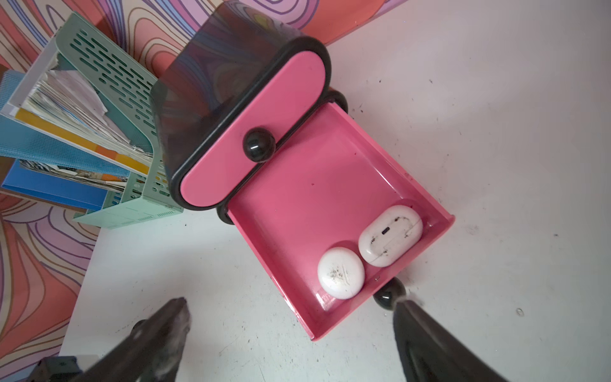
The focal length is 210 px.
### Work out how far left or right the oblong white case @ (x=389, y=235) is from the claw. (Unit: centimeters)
right: 9.1 cm

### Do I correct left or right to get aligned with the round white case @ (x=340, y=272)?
right

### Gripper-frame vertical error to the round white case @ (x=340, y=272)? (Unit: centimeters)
down: 8.3 cm

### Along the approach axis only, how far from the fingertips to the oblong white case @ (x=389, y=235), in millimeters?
109 mm

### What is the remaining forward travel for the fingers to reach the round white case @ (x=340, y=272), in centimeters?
10.2 cm

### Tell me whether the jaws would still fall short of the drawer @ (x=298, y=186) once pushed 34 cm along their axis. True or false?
false

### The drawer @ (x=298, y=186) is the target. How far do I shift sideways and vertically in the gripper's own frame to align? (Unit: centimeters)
right: 0.1 cm / down: 2.8 cm

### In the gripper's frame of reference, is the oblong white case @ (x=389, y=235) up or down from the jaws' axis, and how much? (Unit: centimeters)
down: 4.3 cm

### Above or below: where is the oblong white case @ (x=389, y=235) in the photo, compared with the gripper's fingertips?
above

